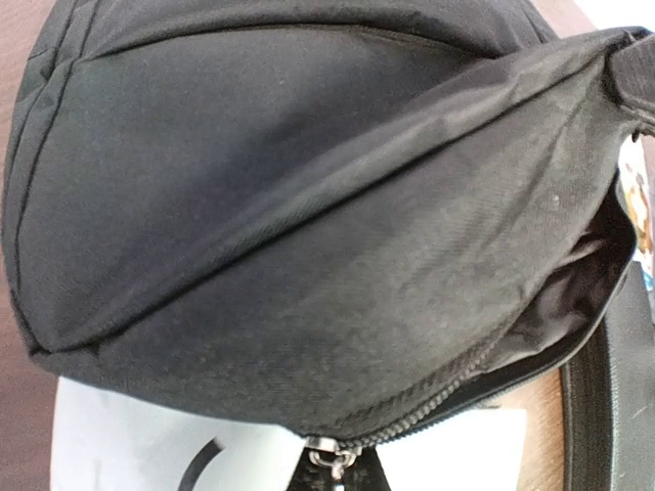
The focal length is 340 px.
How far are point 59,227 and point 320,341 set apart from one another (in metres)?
0.113

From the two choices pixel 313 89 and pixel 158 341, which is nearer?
pixel 158 341

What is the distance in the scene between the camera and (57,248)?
0.351 ft

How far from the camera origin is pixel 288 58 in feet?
0.424

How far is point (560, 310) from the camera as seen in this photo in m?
0.144

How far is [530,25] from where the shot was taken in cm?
18.8

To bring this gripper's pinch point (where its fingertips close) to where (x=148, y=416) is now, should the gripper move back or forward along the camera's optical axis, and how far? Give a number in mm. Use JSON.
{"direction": "forward", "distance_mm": 20}

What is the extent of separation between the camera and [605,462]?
138mm

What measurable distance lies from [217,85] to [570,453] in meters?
0.282

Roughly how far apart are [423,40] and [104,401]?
0.736 ft

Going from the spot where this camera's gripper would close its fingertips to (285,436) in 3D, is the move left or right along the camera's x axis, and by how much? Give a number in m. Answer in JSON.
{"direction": "left", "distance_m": 0.022}

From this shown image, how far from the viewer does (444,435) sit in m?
0.140

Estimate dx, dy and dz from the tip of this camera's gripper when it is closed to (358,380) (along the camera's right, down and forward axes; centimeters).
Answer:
(0.6, -1.5, 0.8)

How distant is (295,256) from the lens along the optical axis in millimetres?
106

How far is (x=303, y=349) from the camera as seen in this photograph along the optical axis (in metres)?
0.101

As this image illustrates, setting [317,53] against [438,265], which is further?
[317,53]

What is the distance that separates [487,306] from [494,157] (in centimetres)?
5.0

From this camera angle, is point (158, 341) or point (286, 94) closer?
point (158, 341)

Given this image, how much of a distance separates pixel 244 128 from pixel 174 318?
0.242 ft

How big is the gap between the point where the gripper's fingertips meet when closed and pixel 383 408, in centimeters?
1.8

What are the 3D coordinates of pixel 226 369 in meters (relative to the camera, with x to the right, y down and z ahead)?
(-0.035, 0.036, 0.102)

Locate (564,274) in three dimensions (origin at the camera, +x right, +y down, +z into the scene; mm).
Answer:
(115, 9, 148)

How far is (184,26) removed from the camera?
0.396ft

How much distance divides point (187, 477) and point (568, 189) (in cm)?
18.0

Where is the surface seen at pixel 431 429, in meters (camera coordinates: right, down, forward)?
(0.043, 0.079, 0.139)
